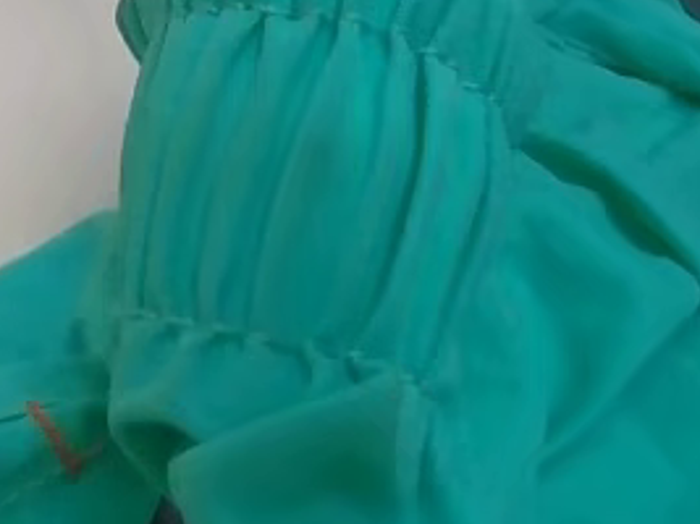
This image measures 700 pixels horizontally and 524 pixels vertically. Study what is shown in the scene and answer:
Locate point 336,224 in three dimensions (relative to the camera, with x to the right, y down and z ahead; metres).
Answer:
(-0.001, -0.002, 0.069)

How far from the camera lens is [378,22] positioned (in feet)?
0.253

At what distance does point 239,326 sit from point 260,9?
0.024 meters

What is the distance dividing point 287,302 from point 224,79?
21 millimetres

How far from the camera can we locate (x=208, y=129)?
8.3cm

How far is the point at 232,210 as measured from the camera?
7.8 cm

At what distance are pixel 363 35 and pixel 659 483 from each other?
3.20 inches

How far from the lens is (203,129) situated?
83 mm

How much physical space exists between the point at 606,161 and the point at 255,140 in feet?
0.310

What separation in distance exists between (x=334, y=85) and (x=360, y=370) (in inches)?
0.77

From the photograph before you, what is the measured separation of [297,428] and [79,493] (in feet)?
0.153

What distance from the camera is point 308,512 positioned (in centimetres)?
6.2

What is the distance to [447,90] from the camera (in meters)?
0.071

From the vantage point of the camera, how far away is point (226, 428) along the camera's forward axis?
2.67 inches

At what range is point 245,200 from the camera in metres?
0.078

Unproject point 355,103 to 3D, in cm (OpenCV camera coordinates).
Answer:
(0.0, -1.1, 7.2)

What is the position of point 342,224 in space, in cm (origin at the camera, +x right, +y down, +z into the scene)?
(-0.1, -0.2, 6.9)

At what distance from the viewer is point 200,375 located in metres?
0.071
